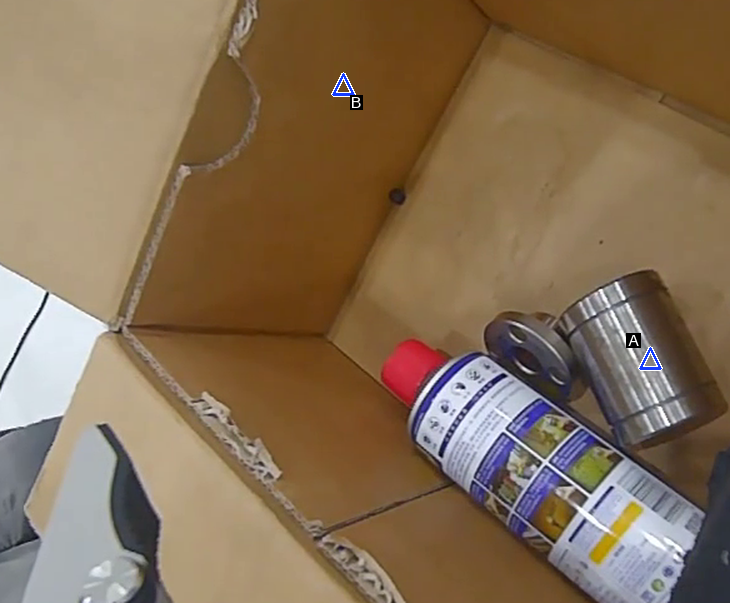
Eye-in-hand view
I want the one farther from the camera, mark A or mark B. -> Mark B
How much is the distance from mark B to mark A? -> 7.8 inches
